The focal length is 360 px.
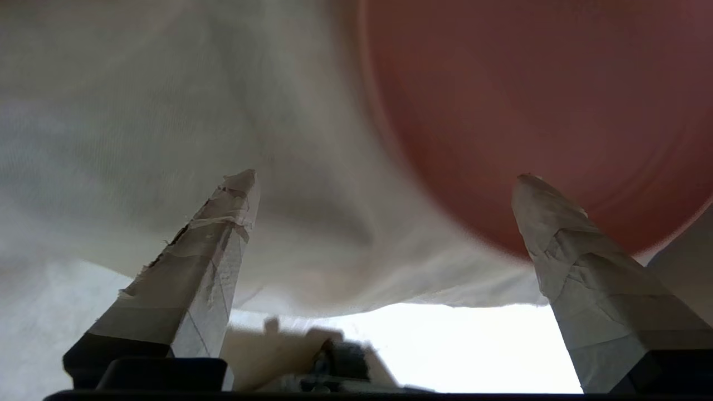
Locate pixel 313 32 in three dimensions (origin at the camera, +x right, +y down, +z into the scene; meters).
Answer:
(-0.018, -0.069, 0.144)

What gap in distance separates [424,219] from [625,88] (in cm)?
12.7

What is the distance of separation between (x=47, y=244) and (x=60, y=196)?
0.025 metres

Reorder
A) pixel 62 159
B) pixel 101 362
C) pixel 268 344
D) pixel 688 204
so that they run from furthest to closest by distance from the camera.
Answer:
1. pixel 268 344
2. pixel 688 204
3. pixel 62 159
4. pixel 101 362

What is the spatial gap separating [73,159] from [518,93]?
0.191m

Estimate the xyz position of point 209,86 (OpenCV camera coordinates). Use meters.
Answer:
(-0.060, -0.048, 0.144)

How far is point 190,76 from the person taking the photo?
141 millimetres

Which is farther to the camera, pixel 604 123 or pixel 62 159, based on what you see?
pixel 604 123

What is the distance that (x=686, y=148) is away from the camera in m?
0.187

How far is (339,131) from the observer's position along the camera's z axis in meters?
0.155

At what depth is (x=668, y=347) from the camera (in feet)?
0.220

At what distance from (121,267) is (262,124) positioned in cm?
9.1

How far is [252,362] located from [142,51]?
606mm

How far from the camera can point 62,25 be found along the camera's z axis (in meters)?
0.124

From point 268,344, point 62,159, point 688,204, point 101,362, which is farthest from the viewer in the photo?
point 268,344

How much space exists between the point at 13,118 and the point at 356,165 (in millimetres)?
127

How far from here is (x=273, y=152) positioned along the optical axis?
0.157 metres

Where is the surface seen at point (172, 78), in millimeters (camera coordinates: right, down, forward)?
(-73, -49, 140)

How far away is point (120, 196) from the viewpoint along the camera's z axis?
145mm

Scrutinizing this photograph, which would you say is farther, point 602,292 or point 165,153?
point 165,153

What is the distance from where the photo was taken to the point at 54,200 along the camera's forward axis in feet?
0.458

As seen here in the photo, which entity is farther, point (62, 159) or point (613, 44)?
point (613, 44)

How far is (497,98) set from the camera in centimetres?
16.7
